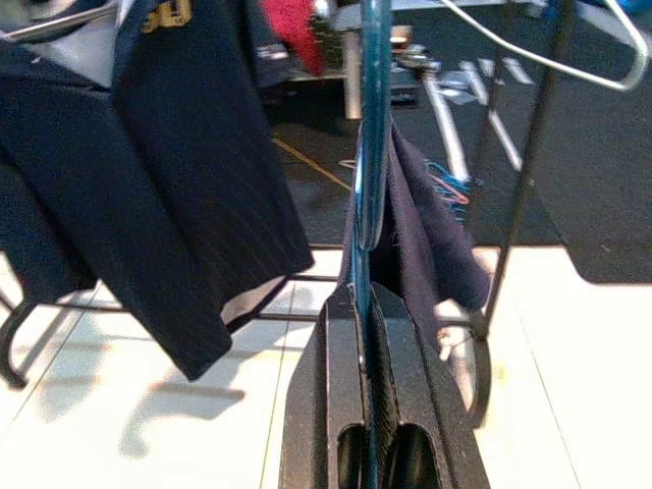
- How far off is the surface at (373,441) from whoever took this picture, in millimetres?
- 72 mm
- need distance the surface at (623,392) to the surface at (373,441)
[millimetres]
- 1058 mm
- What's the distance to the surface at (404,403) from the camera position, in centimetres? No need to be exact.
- 7 cm
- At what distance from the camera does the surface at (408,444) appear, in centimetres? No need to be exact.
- 7 cm
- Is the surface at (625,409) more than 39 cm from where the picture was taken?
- yes
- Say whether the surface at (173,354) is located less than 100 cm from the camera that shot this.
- yes
